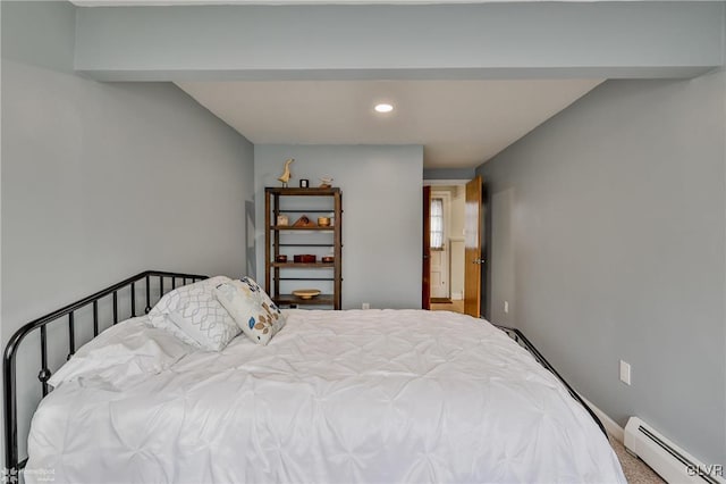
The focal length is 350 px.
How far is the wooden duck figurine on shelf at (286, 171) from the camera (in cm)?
374.8
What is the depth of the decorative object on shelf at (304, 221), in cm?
387.4
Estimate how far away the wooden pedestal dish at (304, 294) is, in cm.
381.1
